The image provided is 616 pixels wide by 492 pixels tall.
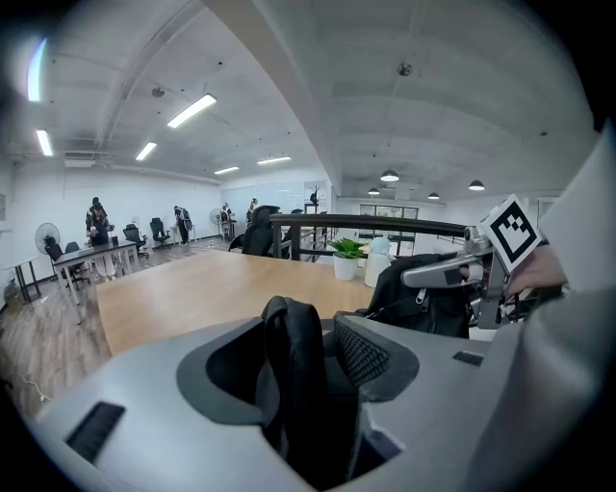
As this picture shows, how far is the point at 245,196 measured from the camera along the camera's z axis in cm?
582.3

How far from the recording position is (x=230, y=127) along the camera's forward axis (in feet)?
10.537

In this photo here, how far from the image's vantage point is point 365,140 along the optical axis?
4014 millimetres

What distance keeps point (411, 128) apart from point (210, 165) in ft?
25.326

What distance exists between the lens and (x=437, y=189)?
5390 mm

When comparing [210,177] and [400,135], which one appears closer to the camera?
[400,135]

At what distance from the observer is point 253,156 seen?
5.215m

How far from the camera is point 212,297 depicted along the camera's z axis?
421mm

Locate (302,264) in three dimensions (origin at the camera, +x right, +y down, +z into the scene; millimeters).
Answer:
(-20, 99, 770)

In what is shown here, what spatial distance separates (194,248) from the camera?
170.30 inches

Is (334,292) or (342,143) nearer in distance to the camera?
(334,292)

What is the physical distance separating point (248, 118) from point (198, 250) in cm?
426.1

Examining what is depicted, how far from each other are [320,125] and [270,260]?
188.3 centimetres

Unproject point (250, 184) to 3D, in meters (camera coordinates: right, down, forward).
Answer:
(-2.437, -2.692, 5.842)

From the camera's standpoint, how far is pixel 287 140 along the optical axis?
171.67 inches

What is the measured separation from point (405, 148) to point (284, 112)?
423.6cm

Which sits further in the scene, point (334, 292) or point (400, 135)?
point (400, 135)
